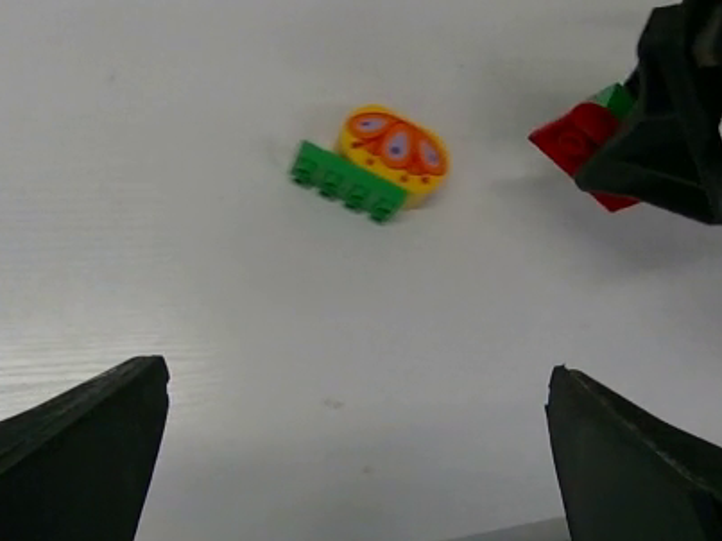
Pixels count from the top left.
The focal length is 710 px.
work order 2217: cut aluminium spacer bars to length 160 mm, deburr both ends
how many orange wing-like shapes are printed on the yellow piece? three
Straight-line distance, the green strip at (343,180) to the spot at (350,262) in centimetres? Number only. 4.7
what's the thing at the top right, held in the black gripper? a red toy brick with a bit of green
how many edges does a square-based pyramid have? a square-based pyramid has eight edges.
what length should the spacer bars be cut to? the spacer bars should be cut to 160 mm.
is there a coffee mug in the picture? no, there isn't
